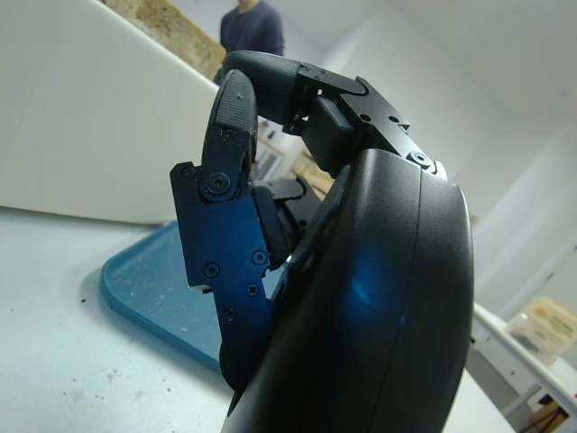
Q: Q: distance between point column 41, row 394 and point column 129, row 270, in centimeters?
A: About 10.3 cm.
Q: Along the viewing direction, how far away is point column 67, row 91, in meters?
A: About 0.172 m.
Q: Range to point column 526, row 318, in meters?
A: About 1.231 m.
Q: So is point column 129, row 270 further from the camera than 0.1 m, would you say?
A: Yep.
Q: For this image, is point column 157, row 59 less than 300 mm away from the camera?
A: Yep.
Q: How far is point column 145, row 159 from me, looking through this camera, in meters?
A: About 0.240 m.
